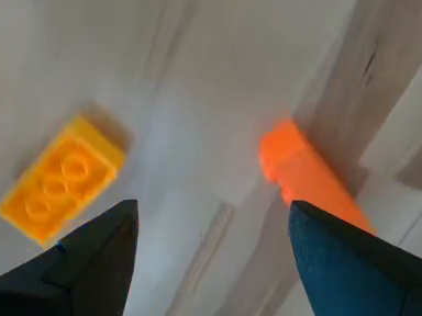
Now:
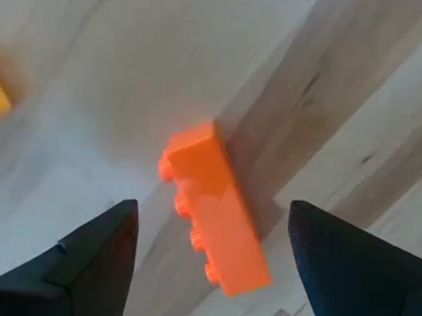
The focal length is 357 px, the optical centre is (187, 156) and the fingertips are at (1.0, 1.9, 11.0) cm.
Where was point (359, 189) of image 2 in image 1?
out of view
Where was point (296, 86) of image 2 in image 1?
[357, 66]
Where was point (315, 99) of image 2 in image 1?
[375, 75]
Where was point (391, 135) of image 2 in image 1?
out of view
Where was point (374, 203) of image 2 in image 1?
out of view
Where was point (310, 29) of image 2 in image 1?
[359, 16]
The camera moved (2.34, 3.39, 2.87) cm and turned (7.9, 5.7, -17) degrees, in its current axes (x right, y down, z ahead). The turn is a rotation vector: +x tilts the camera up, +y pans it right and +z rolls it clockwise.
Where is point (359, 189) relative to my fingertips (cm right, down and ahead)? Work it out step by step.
In image 1: out of view, so can't triangulate
Depth by eye ≈ 16.0 cm
Right of the camera = (x − centre x) × depth ÷ focal length = (359 − 187) × 16.0 ÷ 357 = 7.7 cm
Down from the camera = (y − centre y) × depth ÷ focal length = (189 − 156) × 16.0 ÷ 357 = 1.5 cm
Offset = (right, down, depth) − fingertips = (7.7, 1.5, 16.0) − (1.0, 1.9, 11.0) = (6.7, -0.4, 5.0) cm
Is that point where the fingertips would close? no
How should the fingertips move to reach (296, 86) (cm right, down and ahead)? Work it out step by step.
In image 1: (357, 66)
Lens distortion: small
With the camera's turn undone = (357, 66) rotated by (-7.9, -5.7, 17) degrees = (324, 164)
Parallax in y = 164 − 86 = 78 px
Pixels from centre = 164 − 156 = 8 px
Depth = (focal length × move down − pixels from centre × move ahead) ÷ parallax = (357 × 3.39 − 8 × 2.87) ÷ 78 = (1210.23 − 22.96) ÷ 78 = 1187.27 ÷ 78 = 15.2 cm
Right of the camera = (x − centre x) × depth ÷ focal length = (296 − 187) × 15.2 ÷ 357 = 4.6 cm
Down from the camera = (y − centre y) × depth ÷ focal length = (86 − 156) × 15.2 ÷ 357 = -3.0 cm
Offset = (right, down, depth) − fingertips = (4.6, -3.0, 15.2) − (1.0, 1.9, 11.0) = (3.6, -4.9, 4.2) cm
Is that point where the fingertips would close? no
